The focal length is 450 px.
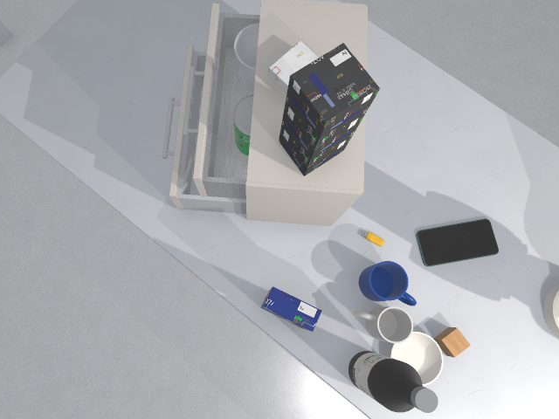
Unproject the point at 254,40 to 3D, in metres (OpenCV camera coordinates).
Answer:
(-0.045, -0.304, 0.811)

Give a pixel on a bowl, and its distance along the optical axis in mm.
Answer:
(420, 356), 910 mm

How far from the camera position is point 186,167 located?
875 millimetres

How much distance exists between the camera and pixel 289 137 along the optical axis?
651mm

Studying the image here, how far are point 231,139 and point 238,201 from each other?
0.117 meters

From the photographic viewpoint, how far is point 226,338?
154.0 cm

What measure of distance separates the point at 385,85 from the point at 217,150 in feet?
1.455

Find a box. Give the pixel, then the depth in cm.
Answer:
[291, 309], 74.7 cm

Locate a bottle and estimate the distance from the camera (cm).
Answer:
(390, 382), 68.7 cm

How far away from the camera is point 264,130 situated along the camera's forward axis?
0.715 metres

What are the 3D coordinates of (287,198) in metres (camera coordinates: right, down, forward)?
(0.013, -0.018, 0.754)

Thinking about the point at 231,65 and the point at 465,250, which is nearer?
the point at 231,65

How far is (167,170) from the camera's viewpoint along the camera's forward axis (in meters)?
0.963

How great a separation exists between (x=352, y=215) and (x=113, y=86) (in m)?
0.605

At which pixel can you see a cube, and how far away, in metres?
[452, 341], 0.885 metres

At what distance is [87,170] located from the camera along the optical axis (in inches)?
37.44

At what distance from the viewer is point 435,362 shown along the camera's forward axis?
899 millimetres

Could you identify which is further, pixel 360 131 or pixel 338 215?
pixel 338 215

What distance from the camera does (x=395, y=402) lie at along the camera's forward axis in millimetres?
683

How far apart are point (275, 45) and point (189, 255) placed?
445 millimetres

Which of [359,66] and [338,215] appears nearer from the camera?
[359,66]
